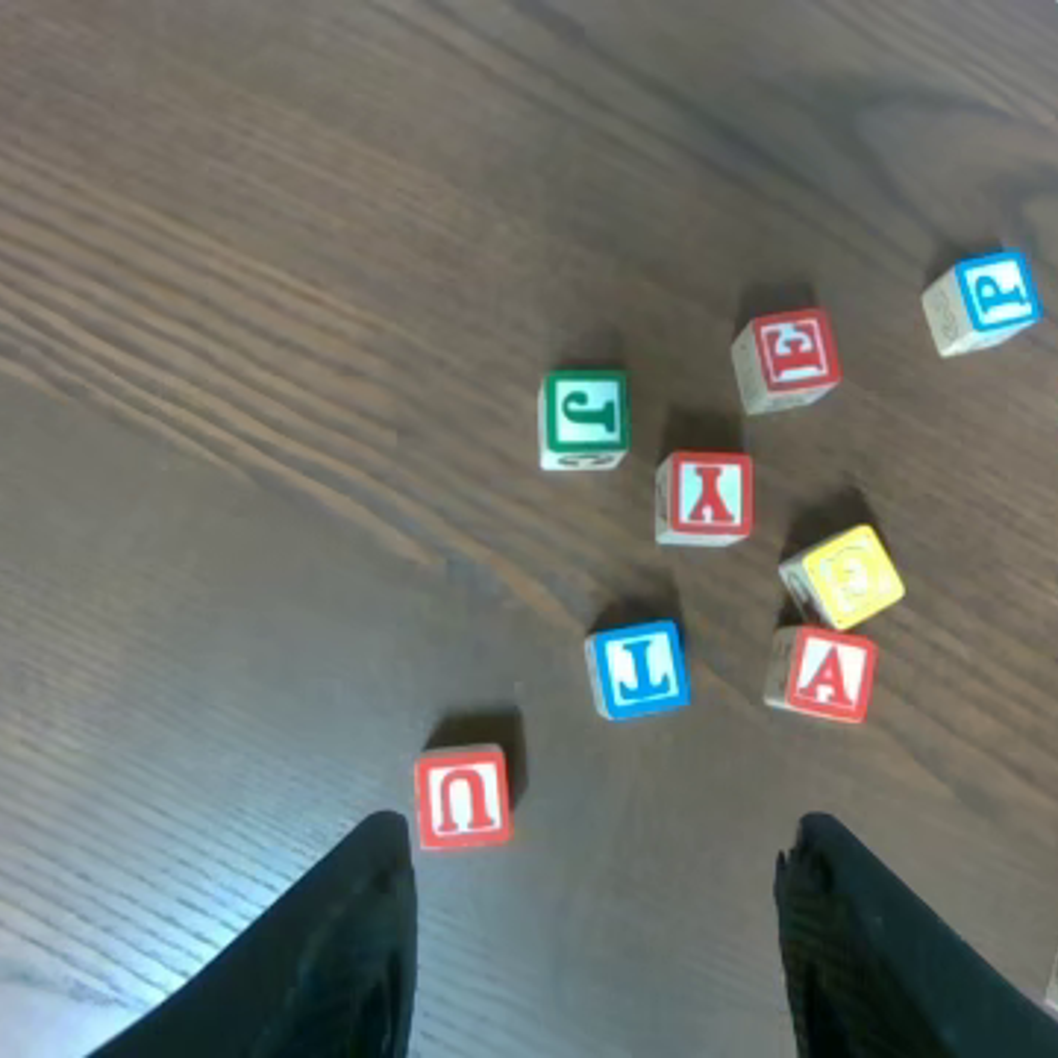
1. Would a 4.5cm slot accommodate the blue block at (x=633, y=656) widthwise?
Yep
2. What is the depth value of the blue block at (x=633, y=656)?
The camera is 13.2in from the blue block at (x=633, y=656).
